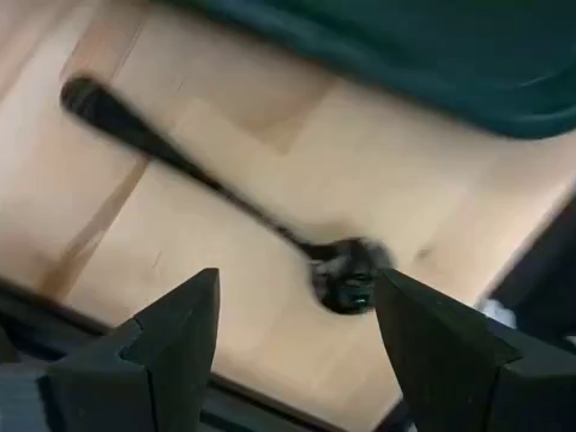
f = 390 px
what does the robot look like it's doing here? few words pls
reaching to pick up a utensil
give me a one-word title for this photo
Reach
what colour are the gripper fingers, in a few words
black or very dark grey
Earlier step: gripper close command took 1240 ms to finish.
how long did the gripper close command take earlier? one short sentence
It took 1240 ms.
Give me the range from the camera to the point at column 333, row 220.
19.0 cm.
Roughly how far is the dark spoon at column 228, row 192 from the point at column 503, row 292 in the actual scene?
17.9 cm.
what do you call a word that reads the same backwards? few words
a palindrome
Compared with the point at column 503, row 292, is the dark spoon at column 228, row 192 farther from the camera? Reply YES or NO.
NO.
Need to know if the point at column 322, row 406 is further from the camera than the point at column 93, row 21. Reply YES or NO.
YES.
